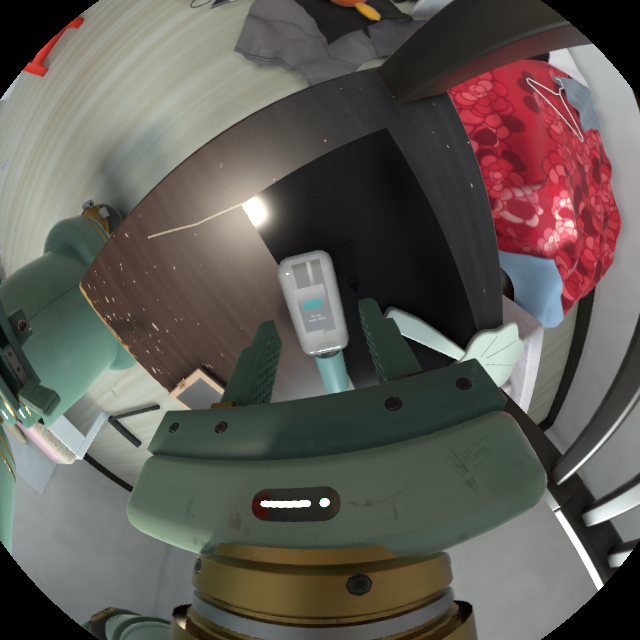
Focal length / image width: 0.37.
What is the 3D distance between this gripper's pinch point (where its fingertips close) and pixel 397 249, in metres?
0.076

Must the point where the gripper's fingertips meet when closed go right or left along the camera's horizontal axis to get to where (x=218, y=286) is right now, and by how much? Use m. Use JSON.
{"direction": "left", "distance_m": 0.076}

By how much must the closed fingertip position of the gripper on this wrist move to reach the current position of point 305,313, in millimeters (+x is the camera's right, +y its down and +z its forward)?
(-8, -6, 0)

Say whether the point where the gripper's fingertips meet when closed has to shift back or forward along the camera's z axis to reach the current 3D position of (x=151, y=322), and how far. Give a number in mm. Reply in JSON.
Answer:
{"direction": "forward", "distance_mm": 24}

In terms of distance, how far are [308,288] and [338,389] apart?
9.2 cm

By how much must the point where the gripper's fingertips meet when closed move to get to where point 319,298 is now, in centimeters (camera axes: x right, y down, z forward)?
(0.1, -1.6, -0.5)

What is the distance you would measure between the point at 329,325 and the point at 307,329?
0.015 metres

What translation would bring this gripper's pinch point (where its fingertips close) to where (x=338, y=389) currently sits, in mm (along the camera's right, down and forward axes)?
(16, 56, 35)

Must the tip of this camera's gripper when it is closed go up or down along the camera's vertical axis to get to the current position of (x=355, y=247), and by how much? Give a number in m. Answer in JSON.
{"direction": "up", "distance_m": 0.052}

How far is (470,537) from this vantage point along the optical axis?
2.4cm

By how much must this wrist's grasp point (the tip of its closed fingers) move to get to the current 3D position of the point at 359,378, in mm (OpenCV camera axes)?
(38, 53, 59)

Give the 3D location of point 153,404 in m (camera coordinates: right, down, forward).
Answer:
(-0.840, 0.426, 0.920)

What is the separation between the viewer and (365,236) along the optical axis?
15.0 centimetres

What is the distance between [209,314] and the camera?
6.91 inches

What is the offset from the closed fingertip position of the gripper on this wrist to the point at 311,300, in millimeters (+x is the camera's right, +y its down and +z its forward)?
(-4, -14, -5)

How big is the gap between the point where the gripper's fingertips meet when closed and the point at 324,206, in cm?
7.7

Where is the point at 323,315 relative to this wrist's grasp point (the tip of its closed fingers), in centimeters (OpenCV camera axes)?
(0.3, -0.5, 0.1)

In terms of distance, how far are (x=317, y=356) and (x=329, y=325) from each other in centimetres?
3.1

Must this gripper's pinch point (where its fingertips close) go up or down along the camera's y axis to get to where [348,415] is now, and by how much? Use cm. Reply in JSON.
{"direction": "down", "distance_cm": 2.3}

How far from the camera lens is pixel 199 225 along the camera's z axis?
0.463ft
